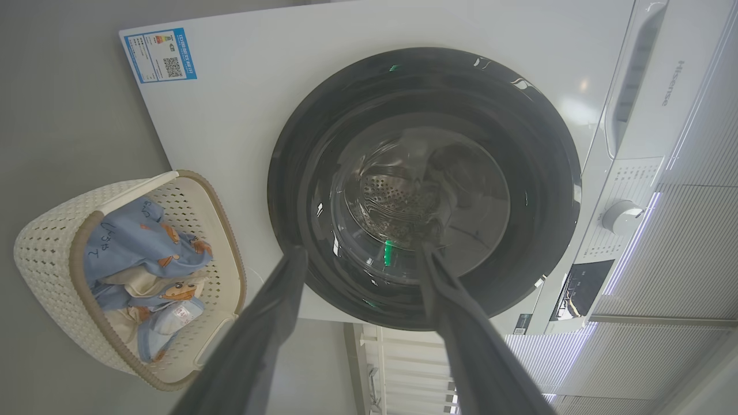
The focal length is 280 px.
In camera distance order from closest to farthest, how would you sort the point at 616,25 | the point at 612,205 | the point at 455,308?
the point at 455,308 → the point at 616,25 → the point at 612,205

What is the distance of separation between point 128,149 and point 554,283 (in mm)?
726

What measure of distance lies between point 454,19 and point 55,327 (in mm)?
597

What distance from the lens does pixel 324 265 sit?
49.2 cm

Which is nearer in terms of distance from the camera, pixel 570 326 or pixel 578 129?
pixel 578 129

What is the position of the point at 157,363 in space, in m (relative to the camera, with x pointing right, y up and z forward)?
(-0.297, -0.230, 0.390)

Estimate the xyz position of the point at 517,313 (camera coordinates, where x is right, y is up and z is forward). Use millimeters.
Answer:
(281, -210, 526)

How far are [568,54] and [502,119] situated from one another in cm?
9.9

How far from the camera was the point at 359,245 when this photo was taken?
525 mm

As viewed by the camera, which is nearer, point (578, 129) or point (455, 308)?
point (455, 308)

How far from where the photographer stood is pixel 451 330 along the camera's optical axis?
7.6cm

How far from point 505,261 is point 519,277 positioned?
33mm

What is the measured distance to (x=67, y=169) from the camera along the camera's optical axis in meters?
0.338

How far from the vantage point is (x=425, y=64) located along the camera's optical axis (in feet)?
1.057

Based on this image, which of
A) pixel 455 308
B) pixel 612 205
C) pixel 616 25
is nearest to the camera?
pixel 455 308

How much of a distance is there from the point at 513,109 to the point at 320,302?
1.618 feet

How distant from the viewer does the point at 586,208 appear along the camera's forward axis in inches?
16.08

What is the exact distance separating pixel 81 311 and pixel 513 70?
0.539 metres

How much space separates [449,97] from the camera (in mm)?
340

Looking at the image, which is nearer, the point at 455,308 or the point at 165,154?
the point at 455,308

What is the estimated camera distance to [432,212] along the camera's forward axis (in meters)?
0.485

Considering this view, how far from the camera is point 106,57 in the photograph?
14.84 inches

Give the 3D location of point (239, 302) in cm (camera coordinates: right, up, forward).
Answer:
(-22.5, -17.9, 49.7)
